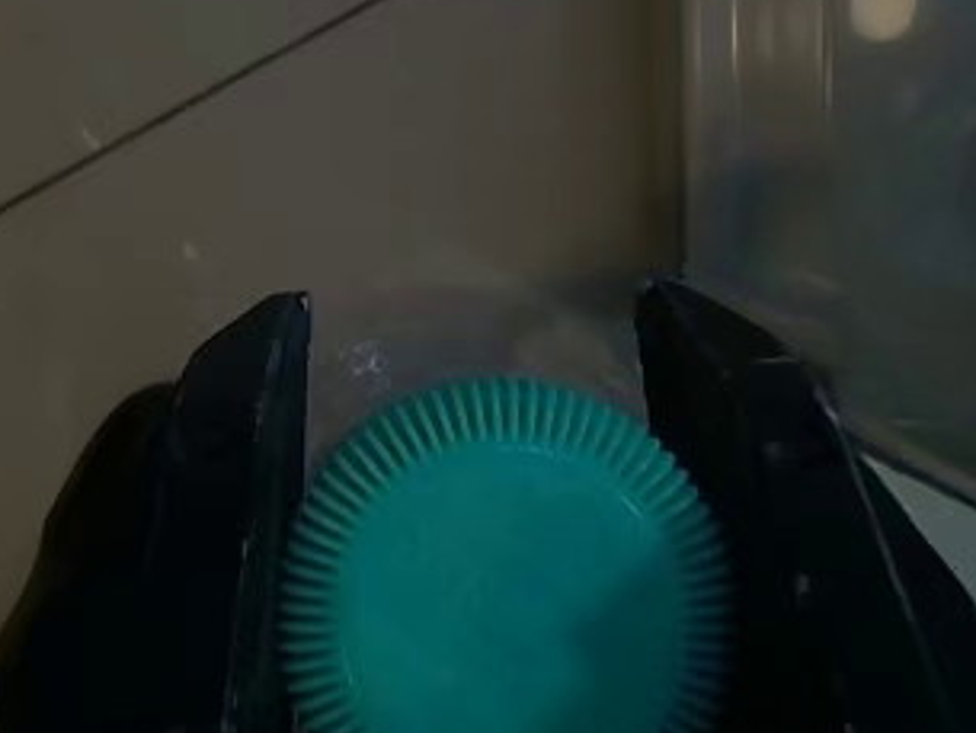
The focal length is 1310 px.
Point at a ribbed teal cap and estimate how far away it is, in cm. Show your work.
Location: (507, 616)
Opposite edges: (287, 602), (725, 625)
Apparent span = √((725 − 287)² + (625 − 602)²) = 439 px
Real span ≈ 2.7 cm
Distance = focal length × real span / apparent span = 1310 × 2.7 / 439 = 8.1 cm
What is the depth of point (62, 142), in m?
0.654
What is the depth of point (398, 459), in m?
0.082
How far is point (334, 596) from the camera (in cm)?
8.1
